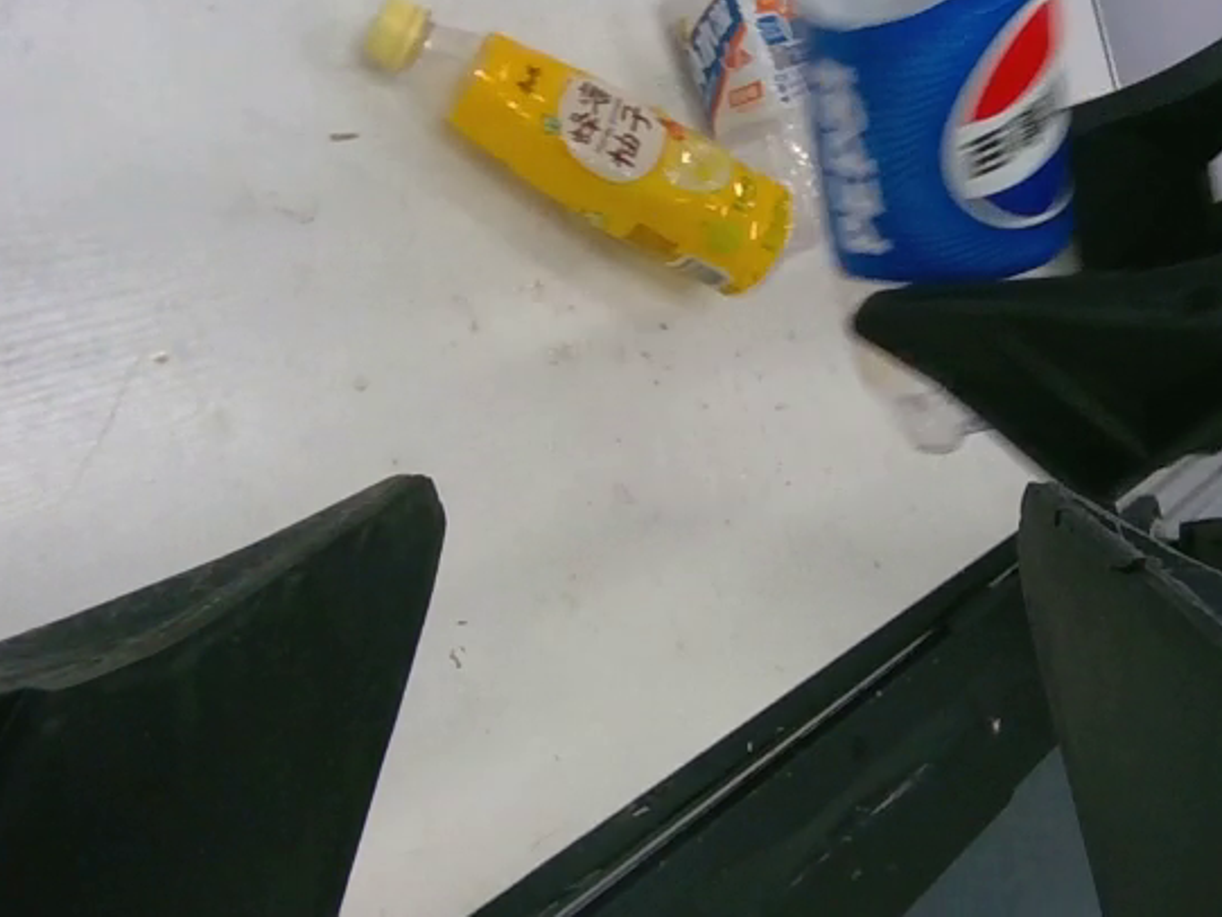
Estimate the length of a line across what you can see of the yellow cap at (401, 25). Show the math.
True size ≈ 3.1 cm
Edge pixels: (379, 66), (415, 3)
Size in the image = √((415 - 379)² + (66 - 3)²) = 73 px
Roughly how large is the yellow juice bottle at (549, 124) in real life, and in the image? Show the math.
True size ≈ 21.3 cm
Edge pixels: (372, 24), (779, 254)
Size in the image = √((779 - 372)² + (254 - 24)²) = 467 px
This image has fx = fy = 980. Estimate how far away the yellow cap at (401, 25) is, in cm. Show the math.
Depth = focal length × true size / size in the image = 980 × 3.1 / 73 = 41.6 cm
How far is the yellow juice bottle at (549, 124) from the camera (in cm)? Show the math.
Depth = focal length × true size / size in the image = 980 × 21.3 / 467 = 44.7 cm
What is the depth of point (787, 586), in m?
0.574
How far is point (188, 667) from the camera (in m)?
0.085
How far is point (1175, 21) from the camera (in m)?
0.909
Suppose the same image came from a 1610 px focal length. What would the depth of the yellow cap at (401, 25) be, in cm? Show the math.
Depth = focal length × true size / size in the image = 1610 × 3.1 / 73 = 68.4 cm
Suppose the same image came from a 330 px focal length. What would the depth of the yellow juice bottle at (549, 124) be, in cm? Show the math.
Depth = focal length × true size / size in the image = 330 × 21.3 / 467 = 15.1 cm
